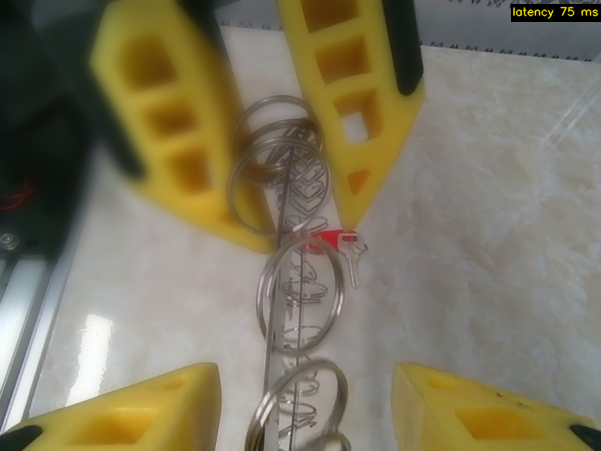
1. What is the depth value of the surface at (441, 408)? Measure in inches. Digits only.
2.7
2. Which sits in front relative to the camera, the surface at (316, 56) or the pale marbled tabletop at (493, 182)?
surface at (316, 56)
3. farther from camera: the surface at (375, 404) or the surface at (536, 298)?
surface at (536, 298)
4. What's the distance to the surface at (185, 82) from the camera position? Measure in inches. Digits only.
3.4
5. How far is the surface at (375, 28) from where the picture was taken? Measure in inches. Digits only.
3.3
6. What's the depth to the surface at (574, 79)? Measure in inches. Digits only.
22.7
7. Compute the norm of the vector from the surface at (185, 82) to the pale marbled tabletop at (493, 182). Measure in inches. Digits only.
16.8
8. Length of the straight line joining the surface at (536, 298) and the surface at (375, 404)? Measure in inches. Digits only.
7.3
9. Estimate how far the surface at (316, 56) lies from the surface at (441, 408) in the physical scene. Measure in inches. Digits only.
2.8
